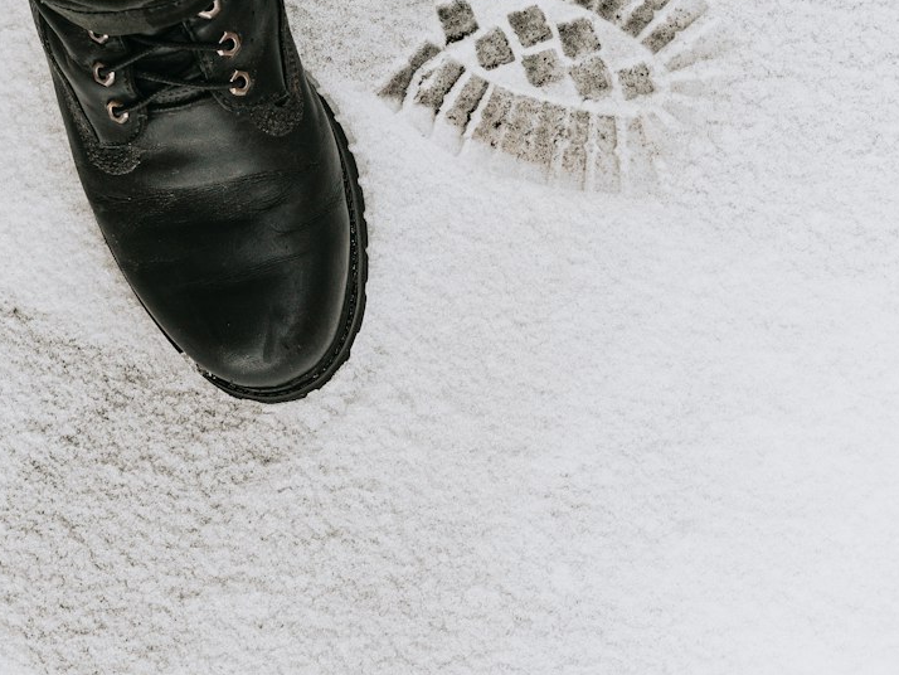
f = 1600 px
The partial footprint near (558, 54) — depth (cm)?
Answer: Approximately 74.6 cm.
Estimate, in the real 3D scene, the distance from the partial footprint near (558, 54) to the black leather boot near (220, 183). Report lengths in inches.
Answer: Approximately 6.8 in.
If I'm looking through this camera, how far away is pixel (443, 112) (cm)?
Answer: Approximately 74.4 cm.
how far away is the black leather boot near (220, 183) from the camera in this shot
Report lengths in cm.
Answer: Approximately 67.8 cm.
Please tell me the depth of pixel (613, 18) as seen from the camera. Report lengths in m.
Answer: Approximately 0.747 m.
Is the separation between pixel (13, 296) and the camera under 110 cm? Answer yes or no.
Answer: Yes.
